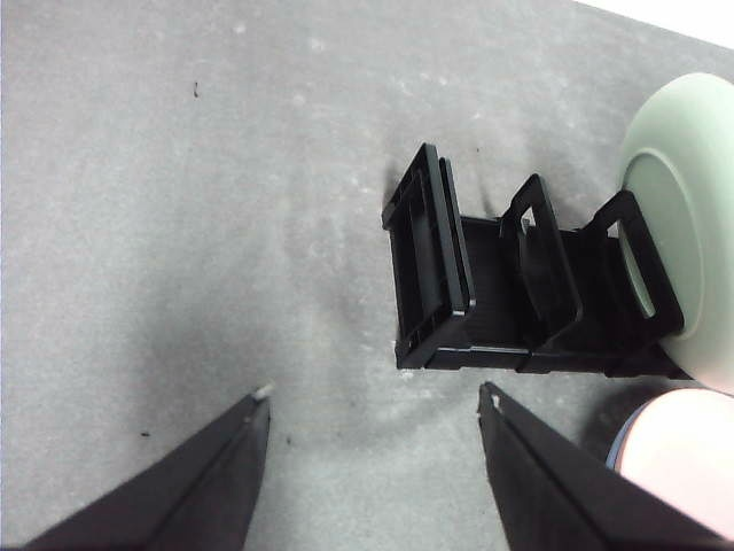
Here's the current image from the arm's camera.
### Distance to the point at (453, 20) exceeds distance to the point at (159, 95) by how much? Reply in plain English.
7 inches.

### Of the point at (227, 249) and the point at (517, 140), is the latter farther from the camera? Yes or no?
yes

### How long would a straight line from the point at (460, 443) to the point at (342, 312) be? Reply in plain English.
Roughly 4 inches in a straight line.

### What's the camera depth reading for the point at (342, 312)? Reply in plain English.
About 13 inches from the camera.

